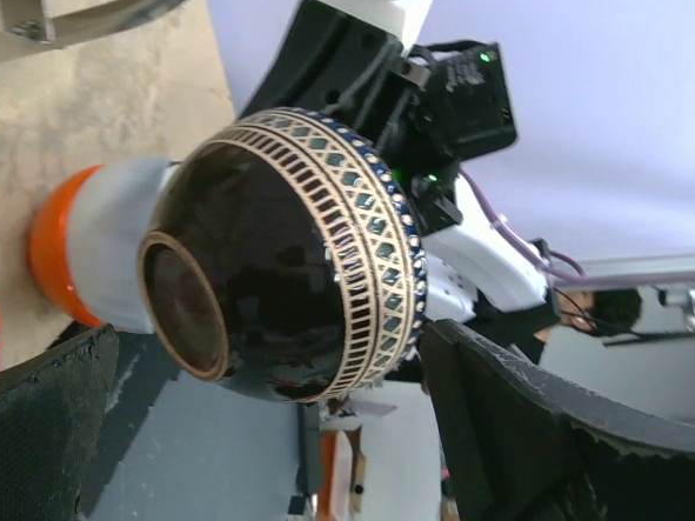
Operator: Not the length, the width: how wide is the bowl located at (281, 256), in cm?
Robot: Best guess: 9.7 centimetres.
